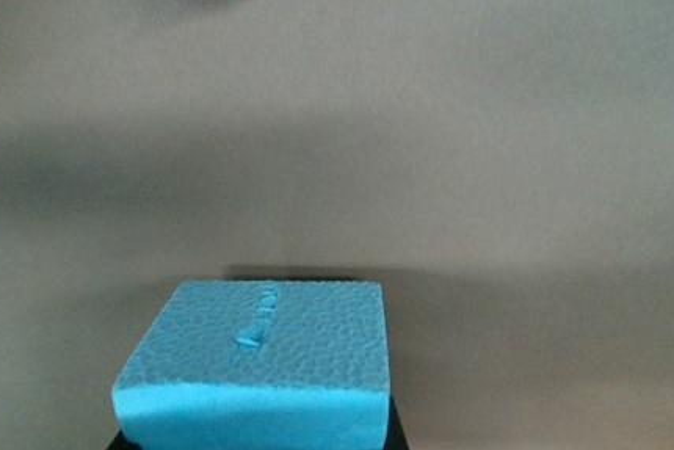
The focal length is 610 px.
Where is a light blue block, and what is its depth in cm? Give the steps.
Pixel: (251, 394)
Endpoints: (123, 428), (386, 428)
Span in the image = 386 − 123 = 263 px
True span ≈ 5.4 cm
Depth = focal length × true span ÷ span in the image = 610 × 5.4 ÷ 263 = 12.5 cm
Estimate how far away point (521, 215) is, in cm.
17.7
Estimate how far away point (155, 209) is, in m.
0.20
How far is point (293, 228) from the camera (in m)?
0.19
